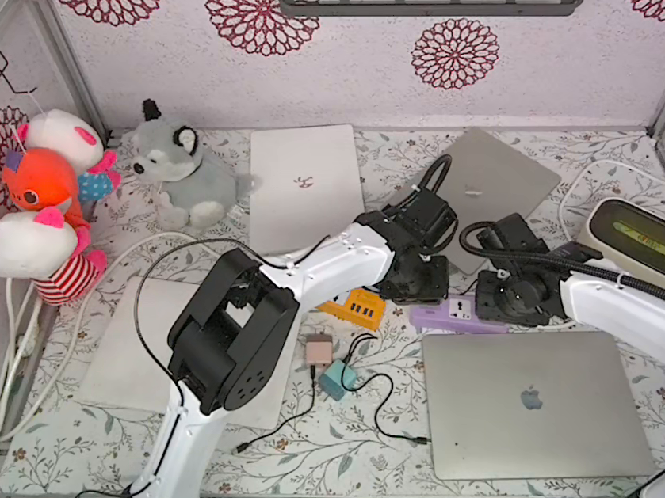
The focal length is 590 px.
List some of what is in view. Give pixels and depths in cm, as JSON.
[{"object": "teal charger plug", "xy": [339, 379], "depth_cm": 86.7}, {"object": "black cable of pink charger", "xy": [313, 372], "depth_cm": 90.2}, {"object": "silver apple laptop", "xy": [502, 405], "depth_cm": 86.5}, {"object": "white pink plush", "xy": [65, 134], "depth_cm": 95.6}, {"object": "grey husky plush toy", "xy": [199, 189], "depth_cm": 101.2}]
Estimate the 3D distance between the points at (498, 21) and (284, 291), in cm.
75.4
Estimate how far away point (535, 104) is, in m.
1.248
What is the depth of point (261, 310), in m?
0.534
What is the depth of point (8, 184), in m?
0.906
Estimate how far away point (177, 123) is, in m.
0.943
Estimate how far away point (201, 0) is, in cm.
104.6
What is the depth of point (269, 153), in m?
1.203
